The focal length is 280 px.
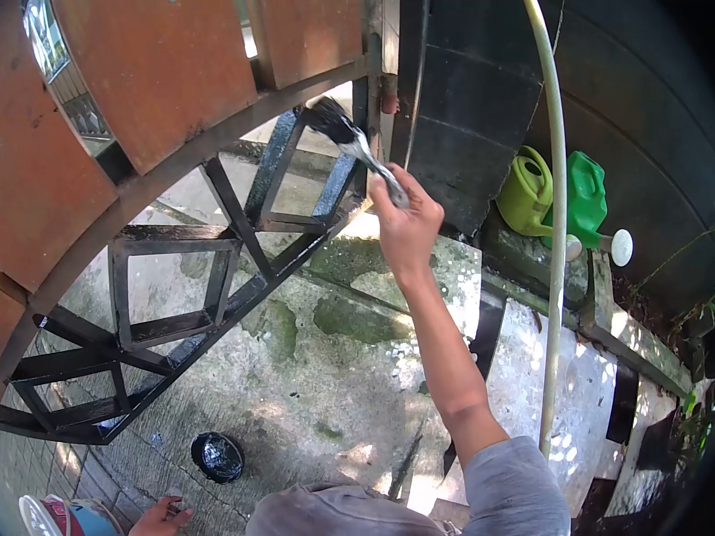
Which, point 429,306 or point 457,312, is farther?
point 457,312

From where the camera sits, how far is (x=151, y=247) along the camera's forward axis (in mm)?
237

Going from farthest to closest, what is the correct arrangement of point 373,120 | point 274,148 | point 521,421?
point 521,421 > point 373,120 > point 274,148

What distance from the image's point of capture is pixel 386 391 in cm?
55.6

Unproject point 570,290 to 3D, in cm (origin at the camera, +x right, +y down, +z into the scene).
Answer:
(65.5, 6.6, 64.8)

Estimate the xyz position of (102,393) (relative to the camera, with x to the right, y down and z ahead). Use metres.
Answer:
(-0.891, 0.458, 0.575)

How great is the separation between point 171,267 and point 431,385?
0.778 metres

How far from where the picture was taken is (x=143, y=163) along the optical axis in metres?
0.173

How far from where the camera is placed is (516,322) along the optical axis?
725 millimetres

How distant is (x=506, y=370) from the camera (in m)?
0.649

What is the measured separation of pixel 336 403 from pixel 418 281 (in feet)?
1.289

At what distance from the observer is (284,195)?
0.721 meters

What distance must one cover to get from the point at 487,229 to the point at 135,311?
45.39 inches

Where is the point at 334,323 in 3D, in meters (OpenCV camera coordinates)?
(-0.050, 0.123, 0.601)

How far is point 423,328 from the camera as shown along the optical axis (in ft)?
1.074

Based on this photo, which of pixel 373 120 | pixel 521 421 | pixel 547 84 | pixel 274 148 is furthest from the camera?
pixel 521 421

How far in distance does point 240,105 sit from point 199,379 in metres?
0.667

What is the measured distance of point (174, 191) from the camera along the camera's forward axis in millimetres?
795

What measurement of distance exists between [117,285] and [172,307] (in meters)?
0.517

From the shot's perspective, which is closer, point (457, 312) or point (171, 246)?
point (171, 246)

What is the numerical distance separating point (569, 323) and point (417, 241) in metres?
0.833

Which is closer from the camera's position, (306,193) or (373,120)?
(373,120)

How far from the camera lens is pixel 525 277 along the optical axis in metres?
0.743
